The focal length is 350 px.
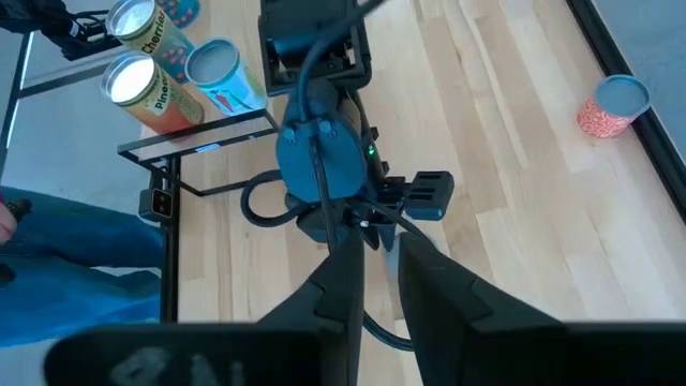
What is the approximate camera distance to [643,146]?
18.53 inches

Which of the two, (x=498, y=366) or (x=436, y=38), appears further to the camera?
(x=436, y=38)

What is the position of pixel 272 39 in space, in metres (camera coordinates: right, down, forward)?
(-0.053, -0.118, 0.266)

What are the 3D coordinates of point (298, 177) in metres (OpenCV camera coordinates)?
(-0.031, -0.010, 0.253)

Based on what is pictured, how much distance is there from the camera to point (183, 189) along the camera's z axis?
0.62 metres

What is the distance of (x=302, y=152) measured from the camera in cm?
24.2

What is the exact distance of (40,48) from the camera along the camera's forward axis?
227.5 cm

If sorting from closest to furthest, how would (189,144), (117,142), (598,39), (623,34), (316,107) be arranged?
(316,107) → (189,144) → (598,39) → (623,34) → (117,142)

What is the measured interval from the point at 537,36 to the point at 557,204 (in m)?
0.29

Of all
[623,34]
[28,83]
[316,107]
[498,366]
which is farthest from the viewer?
[28,83]

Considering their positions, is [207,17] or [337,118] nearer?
[337,118]

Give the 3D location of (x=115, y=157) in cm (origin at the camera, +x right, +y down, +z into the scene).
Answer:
(-118.1, -18.0, 179.2)

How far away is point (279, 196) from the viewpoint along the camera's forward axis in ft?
1.87

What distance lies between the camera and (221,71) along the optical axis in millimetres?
387

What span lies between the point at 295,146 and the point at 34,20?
804mm

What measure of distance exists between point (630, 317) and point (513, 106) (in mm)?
319

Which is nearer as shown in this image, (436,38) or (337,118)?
(337,118)

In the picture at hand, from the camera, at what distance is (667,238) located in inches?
16.95

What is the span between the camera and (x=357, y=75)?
0.26m

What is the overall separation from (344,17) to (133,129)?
1.93 meters

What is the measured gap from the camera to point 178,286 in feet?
1.82

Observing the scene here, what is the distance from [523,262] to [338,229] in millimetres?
303

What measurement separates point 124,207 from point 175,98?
1529mm
